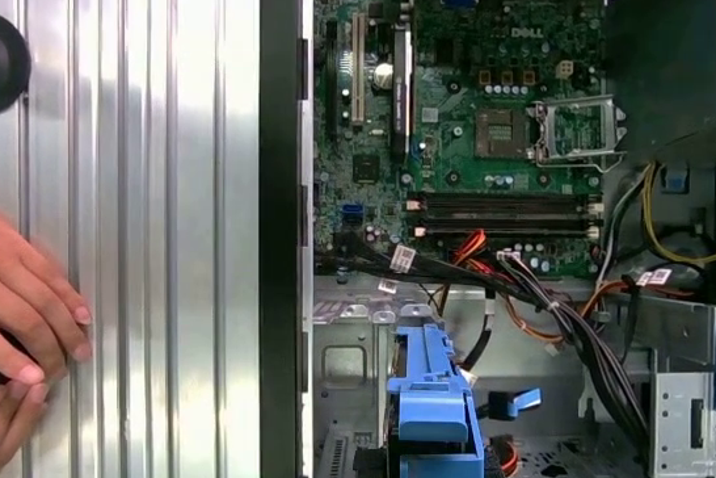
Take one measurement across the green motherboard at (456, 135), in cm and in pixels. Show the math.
Real span: about 19.8 cm
Opposite edges: (454, 246), (460, 4)
Span in the image = sqrt((460 - 454)^2 + (246 - 4)^2) = 242 px
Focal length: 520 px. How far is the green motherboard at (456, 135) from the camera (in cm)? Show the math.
Depth = focal length * real span / span in the image = 520 * 19.8 / 242 = 42.5 cm
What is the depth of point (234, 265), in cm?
43.4
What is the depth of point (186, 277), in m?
0.43
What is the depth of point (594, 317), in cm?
41.3
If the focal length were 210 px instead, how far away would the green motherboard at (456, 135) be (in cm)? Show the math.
Depth = focal length * real span / span in the image = 210 * 19.8 / 242 = 17.2 cm
